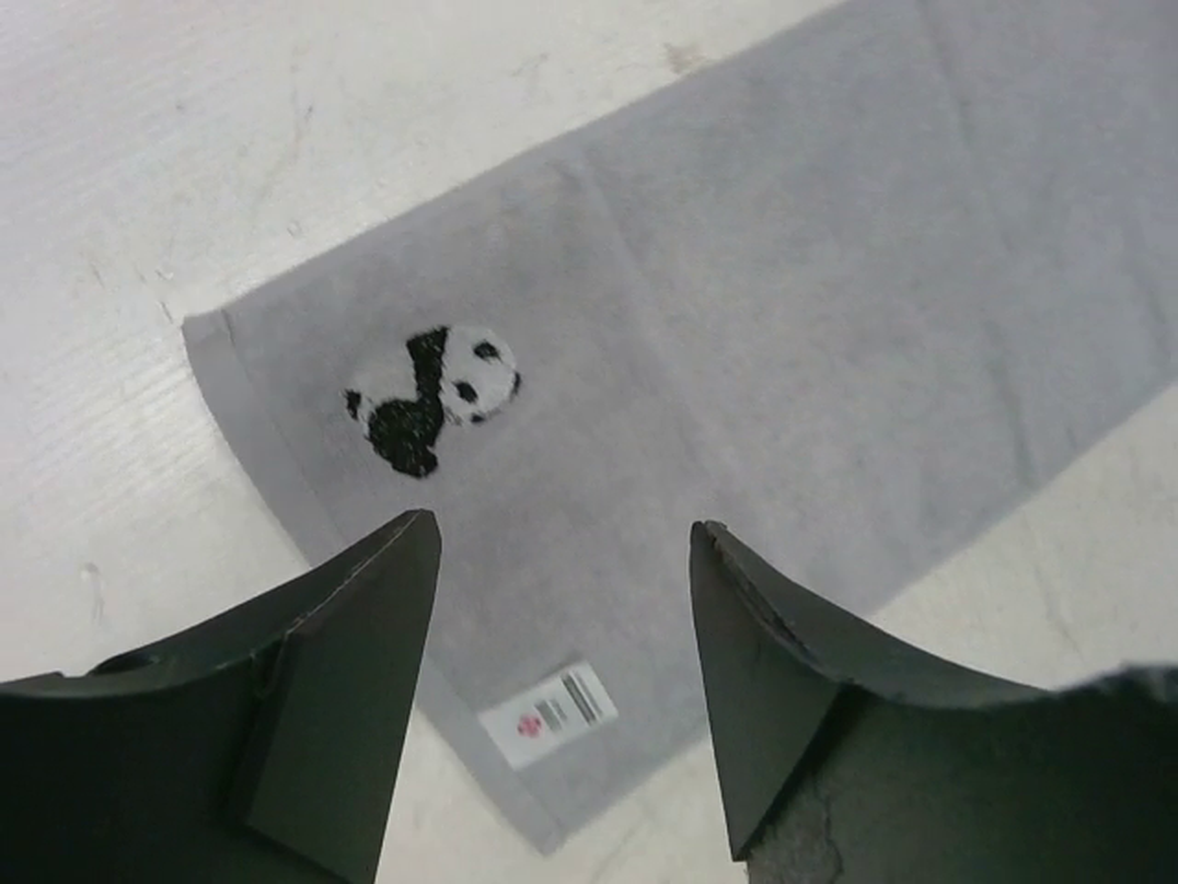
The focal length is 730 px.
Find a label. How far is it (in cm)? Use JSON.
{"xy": [562, 700], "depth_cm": 29.6}
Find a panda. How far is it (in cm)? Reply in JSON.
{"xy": [433, 396], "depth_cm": 26.6}
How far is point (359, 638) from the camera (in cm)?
10.2
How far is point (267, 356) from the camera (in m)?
0.25
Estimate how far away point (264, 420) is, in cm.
24.8
